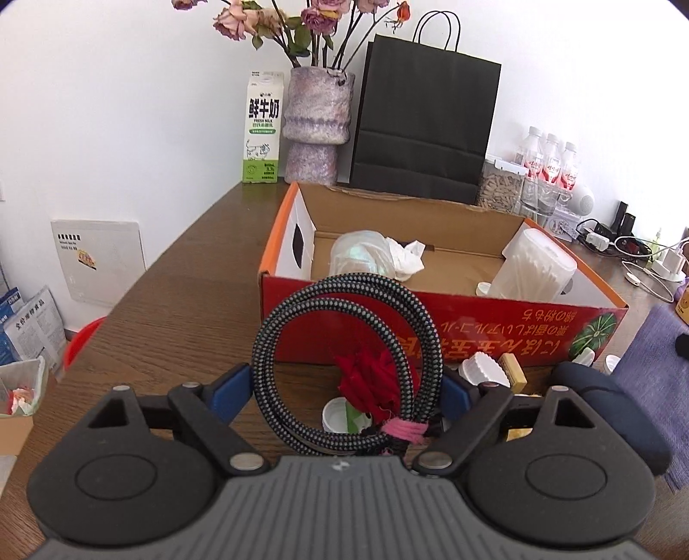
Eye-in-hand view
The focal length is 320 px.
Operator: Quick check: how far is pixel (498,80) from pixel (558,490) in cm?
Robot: 65.1cm
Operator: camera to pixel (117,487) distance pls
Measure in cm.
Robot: 4.1cm
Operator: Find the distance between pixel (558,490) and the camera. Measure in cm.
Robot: 4.2cm
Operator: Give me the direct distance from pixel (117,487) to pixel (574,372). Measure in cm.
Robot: 23.6cm
